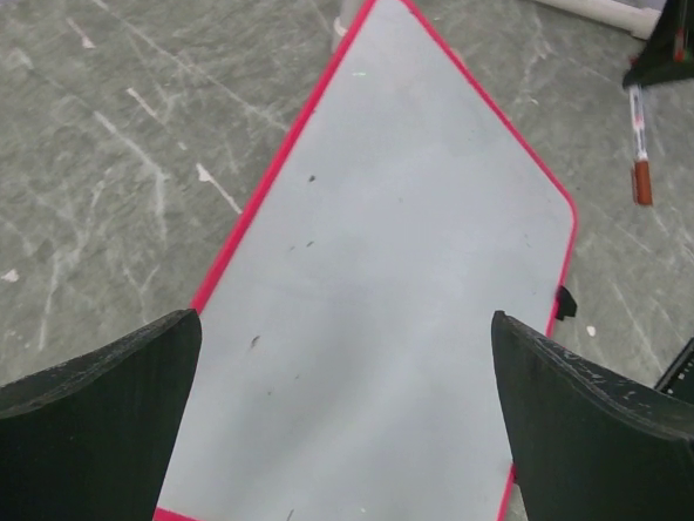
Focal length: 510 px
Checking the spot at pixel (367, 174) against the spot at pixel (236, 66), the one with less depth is the spot at pixel (367, 174).
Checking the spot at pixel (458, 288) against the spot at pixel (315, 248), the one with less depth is the spot at pixel (315, 248).
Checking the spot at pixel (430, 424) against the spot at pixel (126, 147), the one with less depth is the spot at pixel (430, 424).
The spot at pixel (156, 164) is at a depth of 0.47 m.
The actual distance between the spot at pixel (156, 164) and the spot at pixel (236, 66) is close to 0.14 m.
